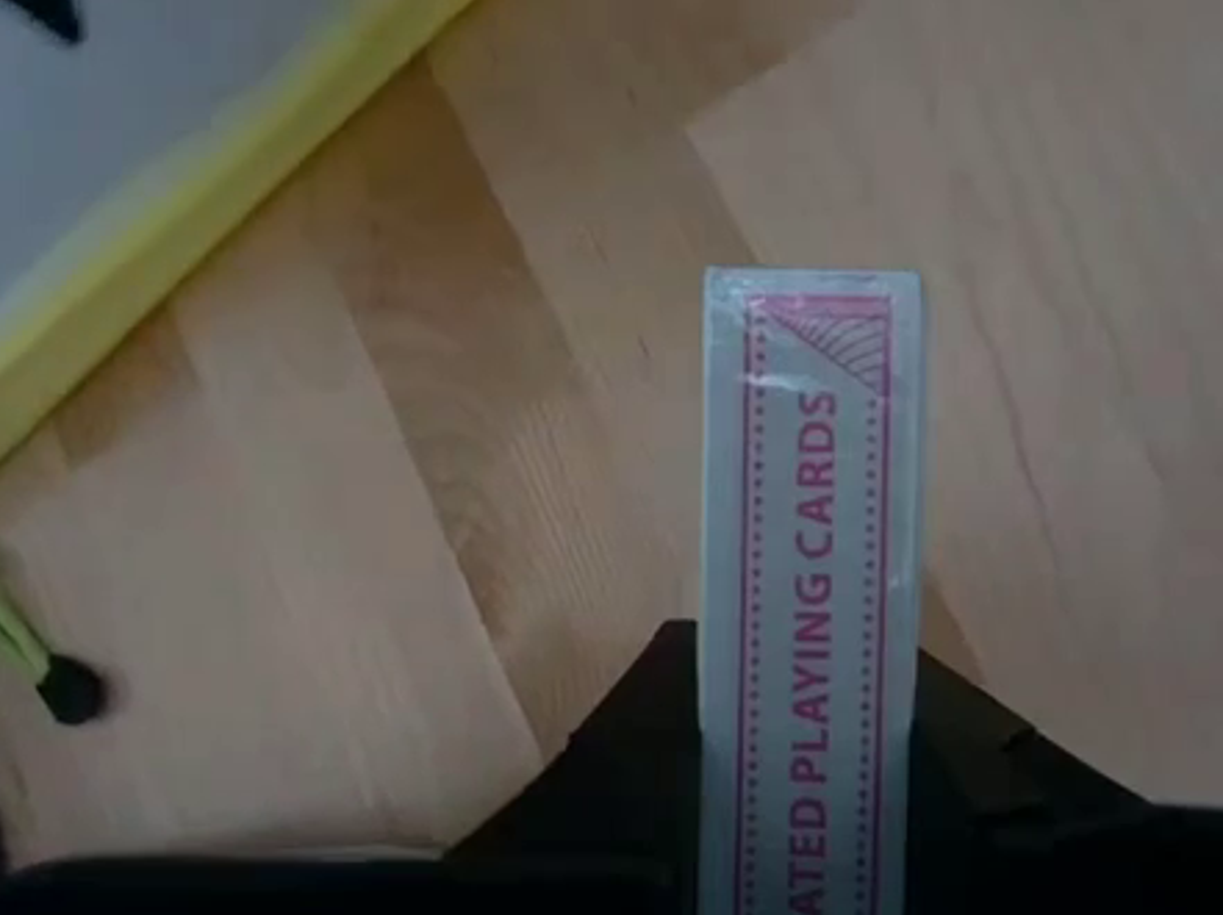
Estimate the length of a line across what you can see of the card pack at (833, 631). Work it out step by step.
Physical size ≈ 1.8 cm
Edges: (699, 630), (916, 632)
Size in the image = √((916 − 699)² + (632 − 630)²) = 217 px
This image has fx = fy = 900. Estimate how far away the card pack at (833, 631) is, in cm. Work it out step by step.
Distance from the camera = focal length × physical size ÷ size in the image = 900 × 1.8 ÷ 217 = 7.5 cm
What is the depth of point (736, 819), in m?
0.077
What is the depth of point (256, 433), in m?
0.215
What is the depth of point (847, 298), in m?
0.077
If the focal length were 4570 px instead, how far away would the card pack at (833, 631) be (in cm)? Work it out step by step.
Distance from the camera = focal length × physical size ÷ size in the image = 4570 × 1.8 ÷ 217 = 37.9 cm
